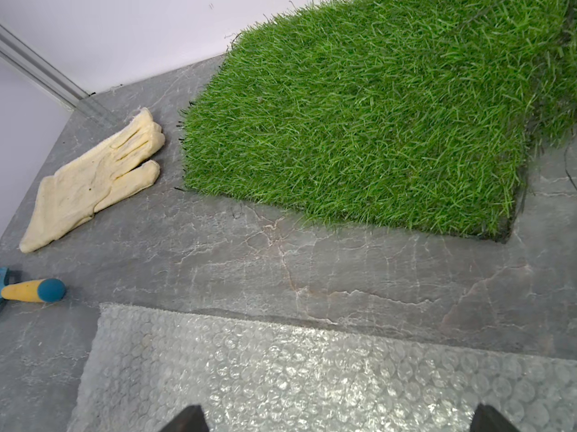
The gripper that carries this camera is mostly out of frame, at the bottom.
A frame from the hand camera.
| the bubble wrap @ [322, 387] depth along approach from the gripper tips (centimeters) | 8 |
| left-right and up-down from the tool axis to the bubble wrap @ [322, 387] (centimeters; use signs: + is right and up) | (-1, -8) |
